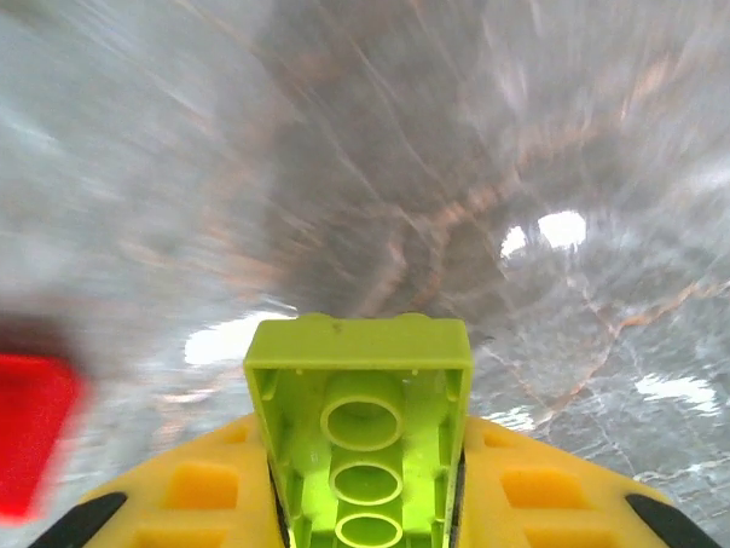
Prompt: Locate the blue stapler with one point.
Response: I don't see any blue stapler in this image.

Prompt: Which is nearest the camera out of the spot at pixel (250, 338) and the lime green oblong lego at (363, 431)? Reply in plain English.
Response: The lime green oblong lego at (363, 431), by the look of it.

